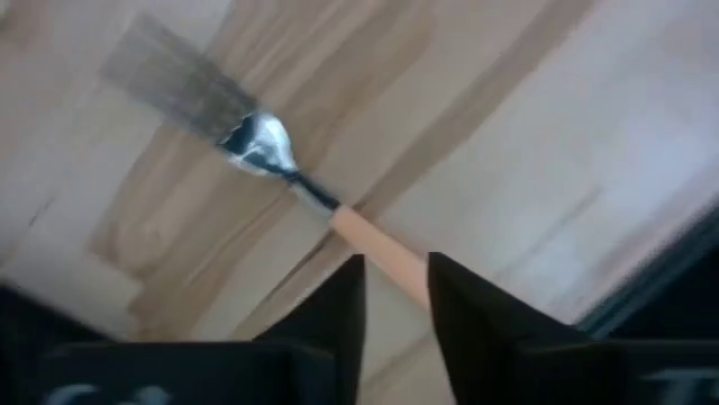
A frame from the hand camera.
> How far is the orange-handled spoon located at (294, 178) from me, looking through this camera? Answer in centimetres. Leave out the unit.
15.3
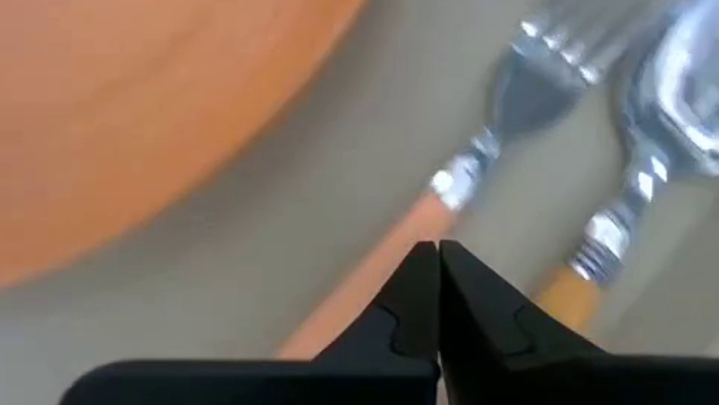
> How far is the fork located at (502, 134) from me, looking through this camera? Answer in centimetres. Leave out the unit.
13.5
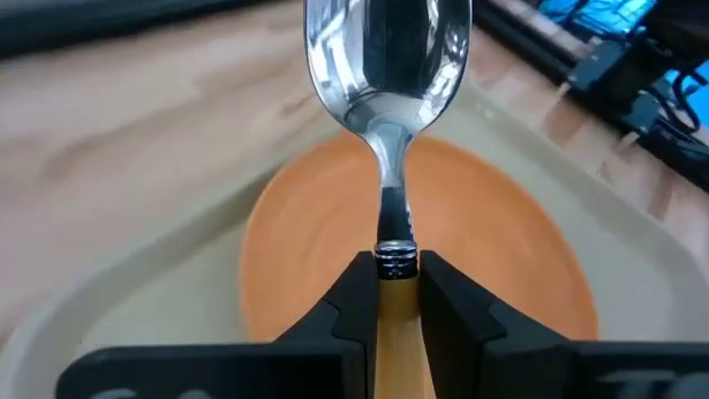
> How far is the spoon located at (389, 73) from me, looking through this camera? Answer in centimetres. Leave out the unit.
10.0
